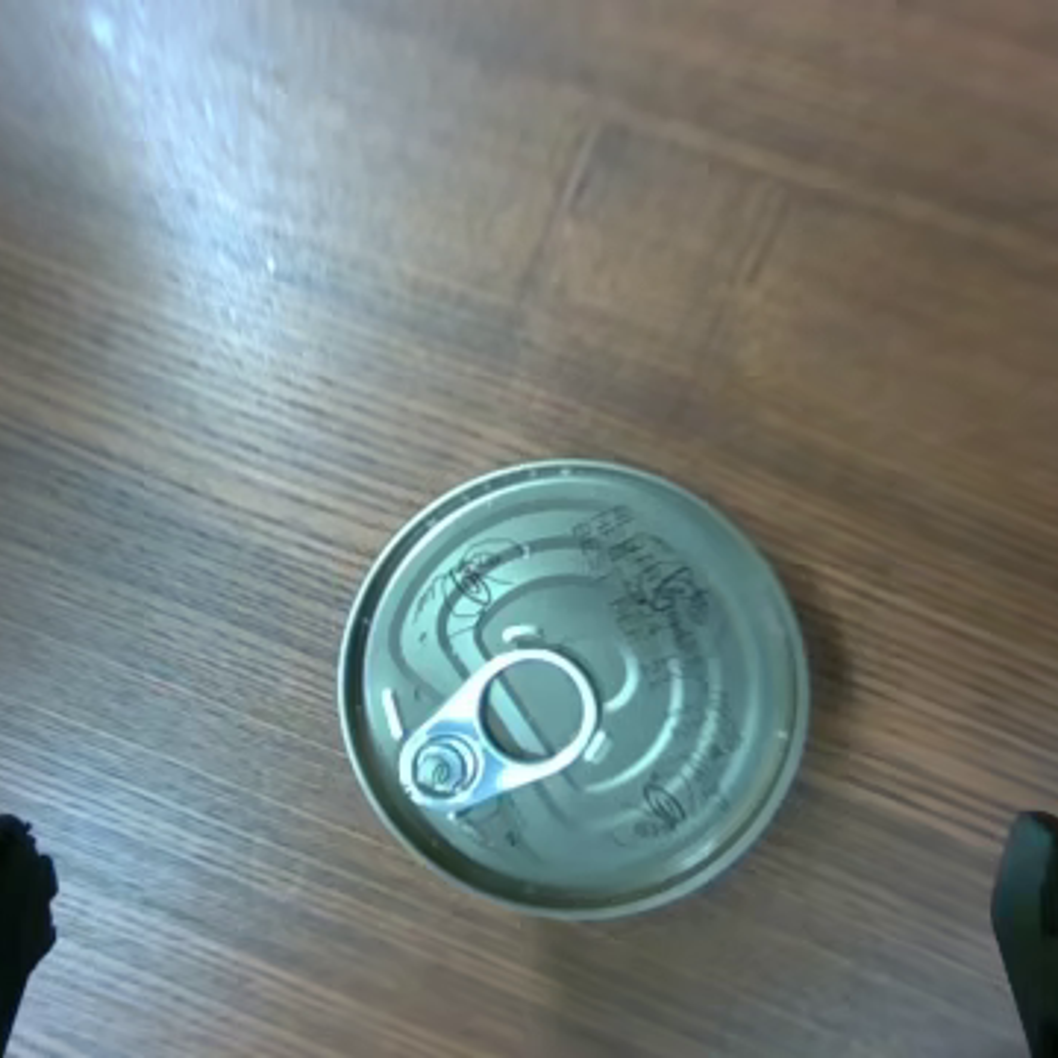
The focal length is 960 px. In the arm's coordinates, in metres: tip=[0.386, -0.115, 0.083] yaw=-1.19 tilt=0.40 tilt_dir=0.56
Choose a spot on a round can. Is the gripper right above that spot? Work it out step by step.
Round can: pixel (574, 659)
Spot straight below the gripper: (545, 714)
Offset right in the picture ≈ 0.005 m
Offset up in the picture ≈ 0.009 m
Picture right, in the arm's axes = (cos(yaw), sin(yaw)) = (cos(-1.19), sin(-1.19)) = (0.372, -0.928)
Picture up, in the arm's axes = (-sin(yaw), cos(yaw)) = (0.928, 0.372)
Move = offset right × picture right + offset up × picture up = 0.005 × (0.372, -0.928) + 0.009 × (0.928, 0.372) = (0.010, -0.001) m
Target = tip + move = (0.386, -0.115) + (0.010, -0.001) = (0.396, -0.116) m
Length of the move = √(0.010² + (-0.001)²) = 0.010 m
Lined up (within 0.02 m)? 0.010 < 0.02, so yes
